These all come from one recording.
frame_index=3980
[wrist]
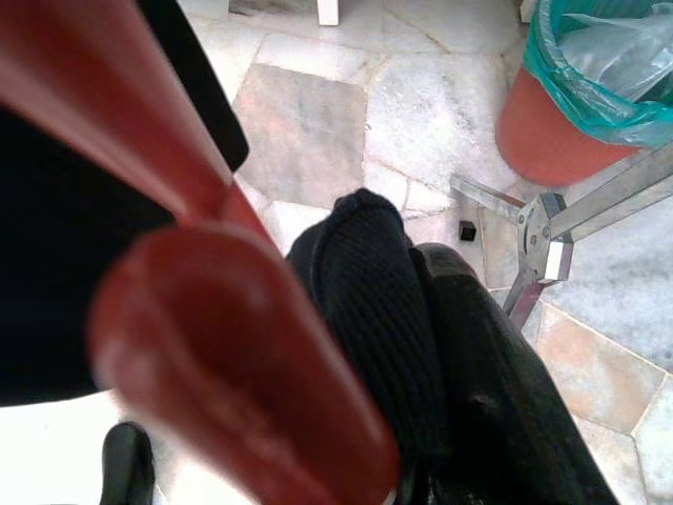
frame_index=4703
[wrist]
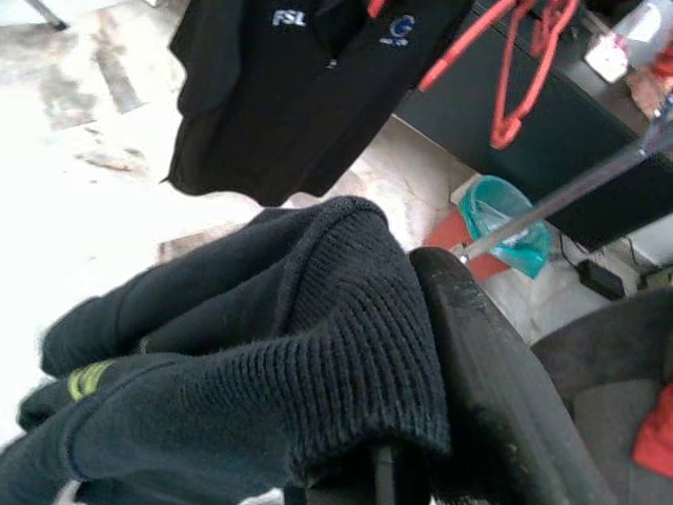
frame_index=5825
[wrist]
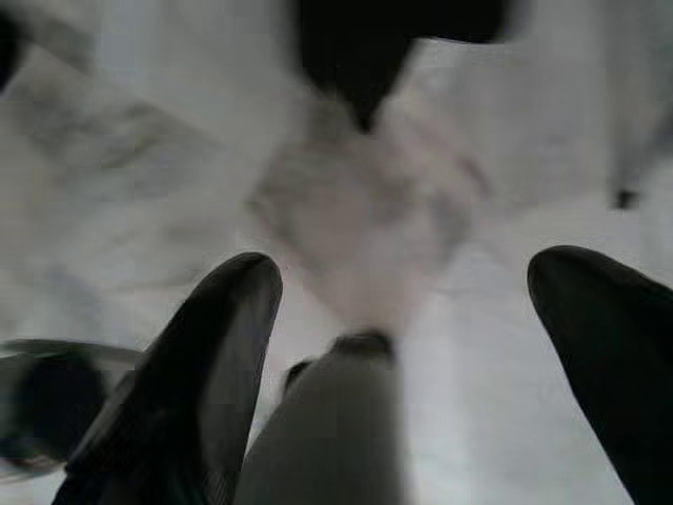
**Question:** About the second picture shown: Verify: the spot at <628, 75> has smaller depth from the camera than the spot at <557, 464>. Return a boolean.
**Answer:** false

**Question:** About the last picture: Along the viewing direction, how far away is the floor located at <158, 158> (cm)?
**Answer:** 78.6 cm.

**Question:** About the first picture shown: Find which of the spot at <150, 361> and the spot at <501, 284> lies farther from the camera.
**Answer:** The spot at <501, 284> is the farther one.

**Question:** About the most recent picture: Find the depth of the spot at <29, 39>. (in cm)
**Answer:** The depth is 82.4 cm.

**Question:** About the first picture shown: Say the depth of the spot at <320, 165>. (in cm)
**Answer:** About 70.8 cm.

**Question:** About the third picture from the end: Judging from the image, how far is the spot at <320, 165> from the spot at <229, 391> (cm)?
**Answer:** It comes to 66.2 cm.

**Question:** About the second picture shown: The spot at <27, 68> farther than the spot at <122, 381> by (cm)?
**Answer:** It's 84.4 cm farther away.

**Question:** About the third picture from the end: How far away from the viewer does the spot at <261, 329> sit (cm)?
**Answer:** Close to 6.5 cm.

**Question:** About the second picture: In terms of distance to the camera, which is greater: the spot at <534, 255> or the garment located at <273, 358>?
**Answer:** The spot at <534, 255> is farther.

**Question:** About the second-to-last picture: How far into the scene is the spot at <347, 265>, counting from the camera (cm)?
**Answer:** Looks like 6.8 cm.

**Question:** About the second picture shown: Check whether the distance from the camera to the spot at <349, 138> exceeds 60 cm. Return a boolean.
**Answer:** true

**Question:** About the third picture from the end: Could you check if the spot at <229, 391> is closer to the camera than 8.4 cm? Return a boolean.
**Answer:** true

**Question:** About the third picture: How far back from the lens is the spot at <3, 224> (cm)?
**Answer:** Close to 83.8 cm.

